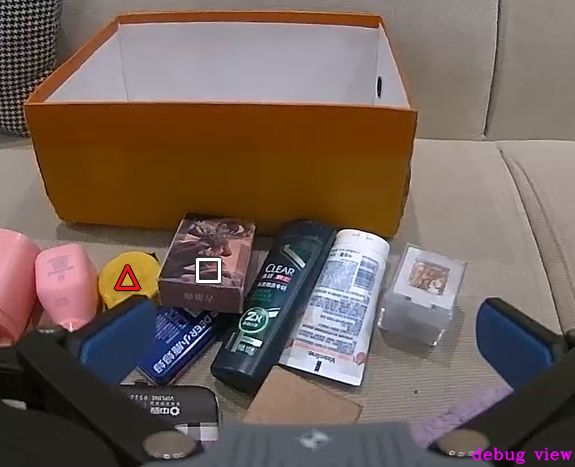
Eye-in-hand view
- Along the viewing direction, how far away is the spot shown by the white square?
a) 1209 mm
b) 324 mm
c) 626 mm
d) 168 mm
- b) 324 mm
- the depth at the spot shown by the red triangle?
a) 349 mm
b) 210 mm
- a) 349 mm
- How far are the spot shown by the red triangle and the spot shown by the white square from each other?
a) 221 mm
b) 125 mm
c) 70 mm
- c) 70 mm
